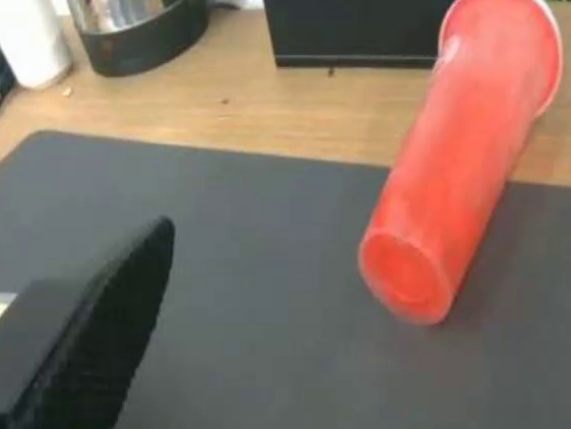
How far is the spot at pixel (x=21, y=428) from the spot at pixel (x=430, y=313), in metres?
0.229 m
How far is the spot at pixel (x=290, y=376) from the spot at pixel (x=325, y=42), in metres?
0.288 m
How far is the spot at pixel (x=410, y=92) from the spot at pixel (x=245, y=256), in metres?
0.196 m
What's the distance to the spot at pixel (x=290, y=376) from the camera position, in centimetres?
28.4 cm
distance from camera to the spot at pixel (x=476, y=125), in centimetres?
27.9 cm
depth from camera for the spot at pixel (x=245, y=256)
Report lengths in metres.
0.356 m
